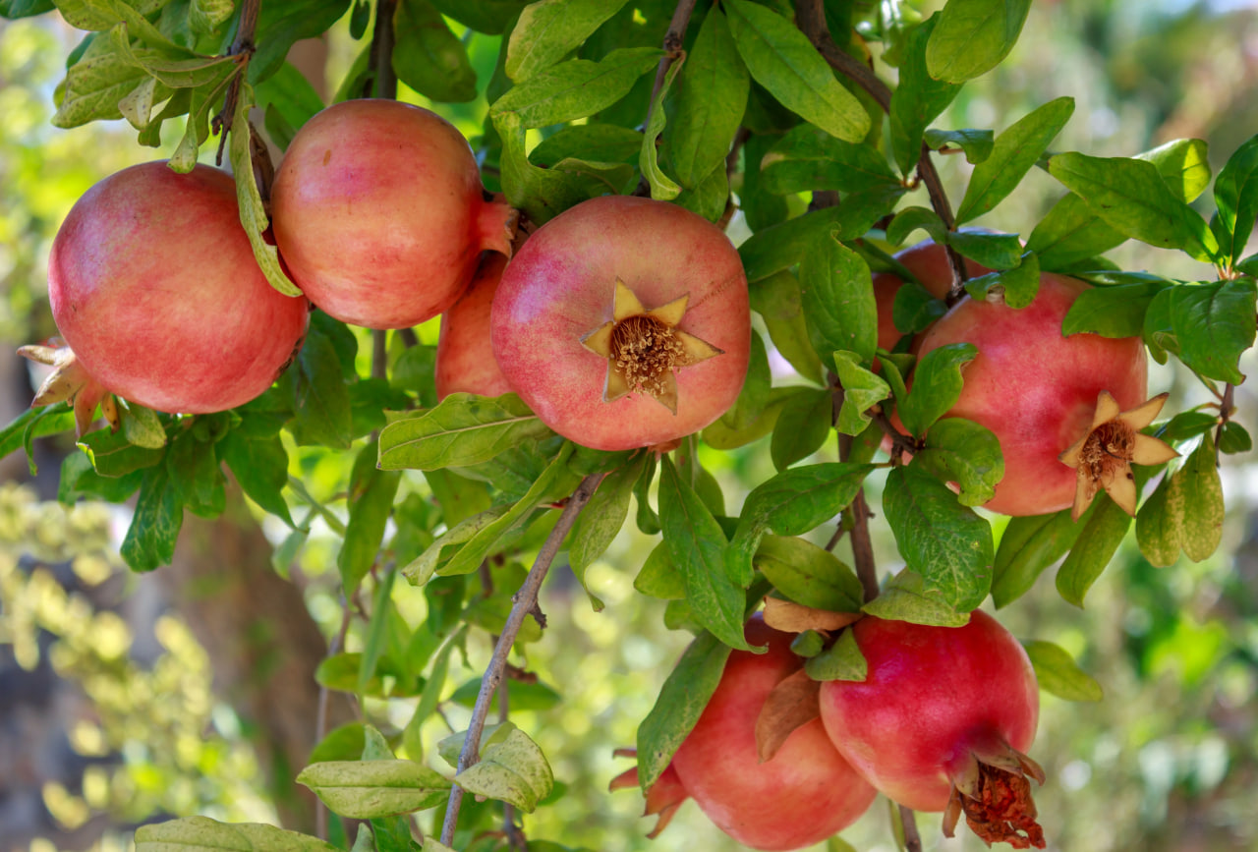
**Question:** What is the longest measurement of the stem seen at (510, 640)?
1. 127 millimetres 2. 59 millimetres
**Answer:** 1

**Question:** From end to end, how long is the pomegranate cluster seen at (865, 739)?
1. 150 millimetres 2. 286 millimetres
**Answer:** 1

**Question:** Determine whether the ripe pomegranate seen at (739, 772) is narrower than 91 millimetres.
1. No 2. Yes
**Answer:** 2

